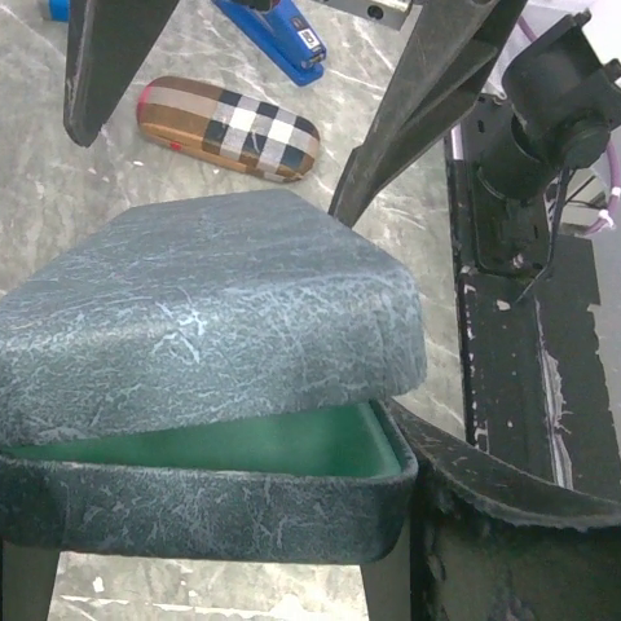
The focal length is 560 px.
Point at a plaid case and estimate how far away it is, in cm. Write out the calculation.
Location: (214, 123)
Opposite edges: (140, 100), (315, 157)
Span in the image = √((315 − 140)² + (157 − 100)²) = 184 px
True span ≈ 15.5 cm
Distance = focal length × true span / span in the image = 560 × 15.5 / 184 = 47.2 cm
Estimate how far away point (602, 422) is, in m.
0.43
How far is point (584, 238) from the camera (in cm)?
50.1
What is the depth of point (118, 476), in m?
0.08
